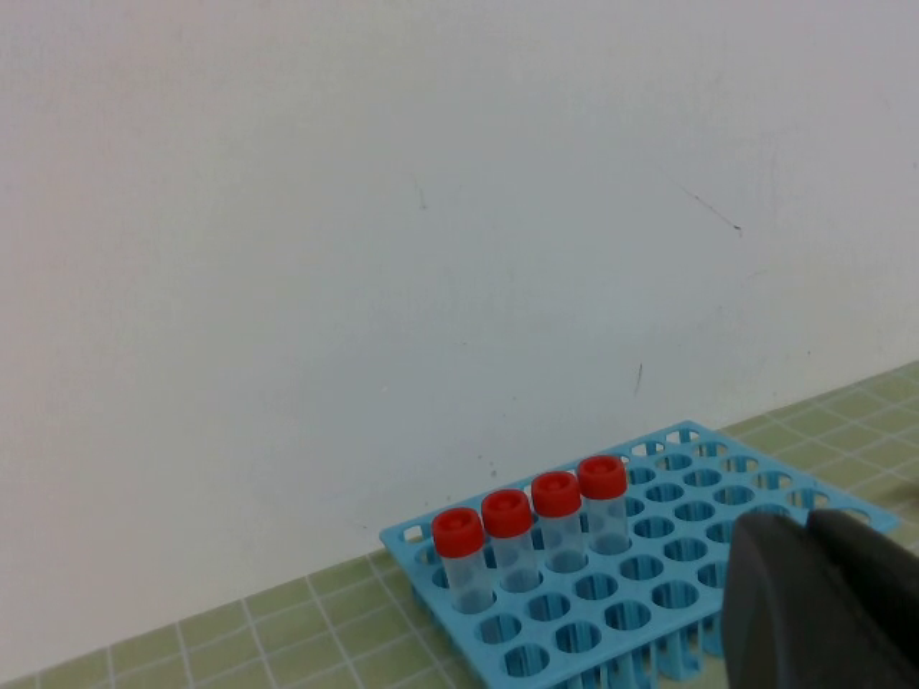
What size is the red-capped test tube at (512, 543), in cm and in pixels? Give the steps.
Physical size ~ 6.6 cm
Edges: (501, 490), (522, 591)
Size in the image = sqrt((522 - 501)**2 + (591 - 490)**2) = 103 px
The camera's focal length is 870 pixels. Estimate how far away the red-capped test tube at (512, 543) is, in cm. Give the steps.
Depth = focal length * physical size / size in the image = 870 * 6.6 / 103 = 55.7 cm
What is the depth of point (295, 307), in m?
0.665
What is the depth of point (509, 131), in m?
0.694
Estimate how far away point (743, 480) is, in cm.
63.0
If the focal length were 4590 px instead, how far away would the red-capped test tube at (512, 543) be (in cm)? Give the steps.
Depth = focal length * physical size / size in the image = 4590 * 6.6 / 103 = 294.1 cm
